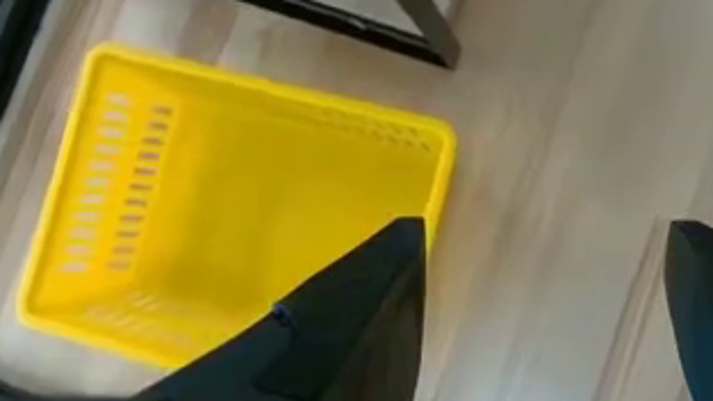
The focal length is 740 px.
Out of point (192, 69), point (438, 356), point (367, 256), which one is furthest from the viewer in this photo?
point (438, 356)

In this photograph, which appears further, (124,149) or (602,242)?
(124,149)

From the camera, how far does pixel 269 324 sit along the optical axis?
76 millimetres

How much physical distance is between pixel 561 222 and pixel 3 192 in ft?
0.869

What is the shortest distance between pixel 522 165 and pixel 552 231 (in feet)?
0.103

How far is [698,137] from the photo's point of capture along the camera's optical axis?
0.294 m

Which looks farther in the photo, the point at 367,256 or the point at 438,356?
the point at 438,356

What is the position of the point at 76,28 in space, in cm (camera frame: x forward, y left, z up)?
(37.9, 13.3, 8.4)

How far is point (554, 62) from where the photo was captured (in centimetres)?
31.2

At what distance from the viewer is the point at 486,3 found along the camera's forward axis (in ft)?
1.055

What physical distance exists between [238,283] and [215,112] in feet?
0.257

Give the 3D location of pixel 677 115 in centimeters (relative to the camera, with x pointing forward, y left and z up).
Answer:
(29.7, -13.7, 3.6)

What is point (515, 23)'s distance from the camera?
31.8 cm

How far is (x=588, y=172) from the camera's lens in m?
0.308

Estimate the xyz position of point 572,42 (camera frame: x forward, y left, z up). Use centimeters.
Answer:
(31.0, -9.5, 6.9)

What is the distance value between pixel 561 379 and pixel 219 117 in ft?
0.631

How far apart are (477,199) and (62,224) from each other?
16.8 cm

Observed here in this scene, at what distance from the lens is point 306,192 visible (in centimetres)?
34.3

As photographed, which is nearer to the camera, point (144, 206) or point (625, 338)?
point (625, 338)

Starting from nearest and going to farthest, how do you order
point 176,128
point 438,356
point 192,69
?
point 192,69 → point 438,356 → point 176,128

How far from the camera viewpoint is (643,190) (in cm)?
30.1

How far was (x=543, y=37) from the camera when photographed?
0.314 m

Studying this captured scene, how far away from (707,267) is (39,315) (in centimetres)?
28.3
